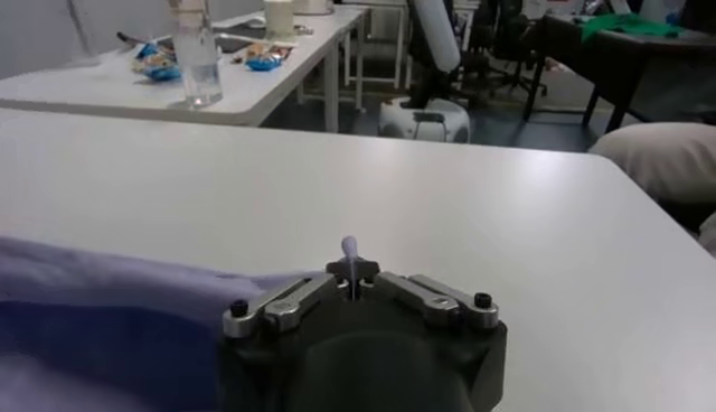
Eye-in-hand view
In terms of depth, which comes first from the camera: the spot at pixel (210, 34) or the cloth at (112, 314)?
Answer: the cloth at (112, 314)
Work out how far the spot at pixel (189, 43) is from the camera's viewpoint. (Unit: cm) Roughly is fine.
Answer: about 65cm
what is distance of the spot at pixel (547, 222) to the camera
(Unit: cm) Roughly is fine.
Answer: about 40cm
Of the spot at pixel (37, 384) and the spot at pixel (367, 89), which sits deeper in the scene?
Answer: the spot at pixel (367, 89)
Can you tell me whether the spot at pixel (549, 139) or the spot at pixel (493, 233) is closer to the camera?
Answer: the spot at pixel (493, 233)
